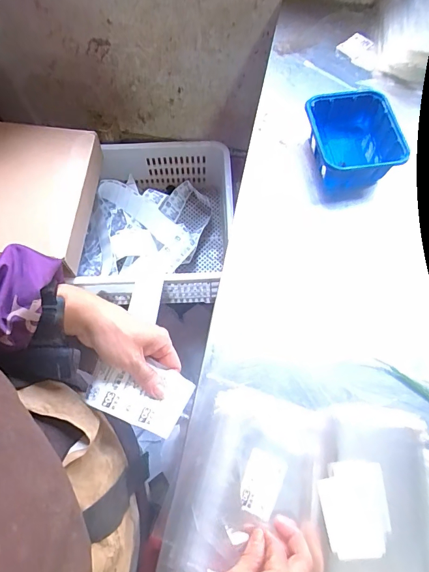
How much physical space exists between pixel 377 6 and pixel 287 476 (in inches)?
31.10

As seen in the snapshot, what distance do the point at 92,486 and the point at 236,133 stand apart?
39.38 inches

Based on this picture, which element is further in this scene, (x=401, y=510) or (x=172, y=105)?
(x=172, y=105)

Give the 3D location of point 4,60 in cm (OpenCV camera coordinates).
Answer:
(-62.7, -67.4, 110.5)

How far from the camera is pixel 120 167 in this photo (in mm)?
1049

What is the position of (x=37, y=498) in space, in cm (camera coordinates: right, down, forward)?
(-10.2, 12.3, 21.4)

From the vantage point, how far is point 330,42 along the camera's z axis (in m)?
0.664

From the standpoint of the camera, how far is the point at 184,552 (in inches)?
14.83

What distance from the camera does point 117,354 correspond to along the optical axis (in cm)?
35.4

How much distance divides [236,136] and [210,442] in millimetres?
922

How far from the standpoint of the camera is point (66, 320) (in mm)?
351

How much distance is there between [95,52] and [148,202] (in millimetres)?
404

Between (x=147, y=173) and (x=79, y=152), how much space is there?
0.255 metres

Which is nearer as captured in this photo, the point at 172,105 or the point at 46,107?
the point at 172,105

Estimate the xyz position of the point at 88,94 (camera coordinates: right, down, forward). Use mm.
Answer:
(-380, -577, 1113)

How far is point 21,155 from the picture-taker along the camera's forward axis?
862 millimetres

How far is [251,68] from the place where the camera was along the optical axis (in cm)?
88.3

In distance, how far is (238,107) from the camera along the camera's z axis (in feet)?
3.275

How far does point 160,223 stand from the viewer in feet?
3.381

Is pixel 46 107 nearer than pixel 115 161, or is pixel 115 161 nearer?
pixel 115 161

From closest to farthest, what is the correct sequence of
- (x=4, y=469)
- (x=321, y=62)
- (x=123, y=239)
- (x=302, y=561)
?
1. (x=4, y=469)
2. (x=302, y=561)
3. (x=321, y=62)
4. (x=123, y=239)

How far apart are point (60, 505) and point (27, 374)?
15.5 cm

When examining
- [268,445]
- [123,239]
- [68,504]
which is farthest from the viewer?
[123,239]
